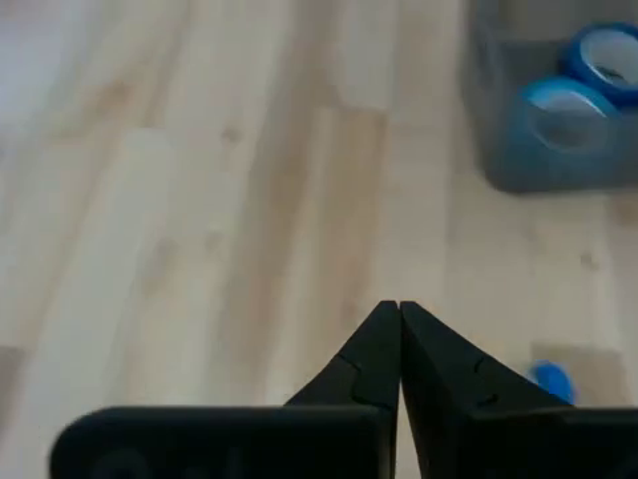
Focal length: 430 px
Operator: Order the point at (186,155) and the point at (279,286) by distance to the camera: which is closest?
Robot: point at (279,286)
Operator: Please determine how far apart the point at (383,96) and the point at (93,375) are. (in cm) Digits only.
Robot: 24.1
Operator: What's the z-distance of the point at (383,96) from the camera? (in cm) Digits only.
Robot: 29.2
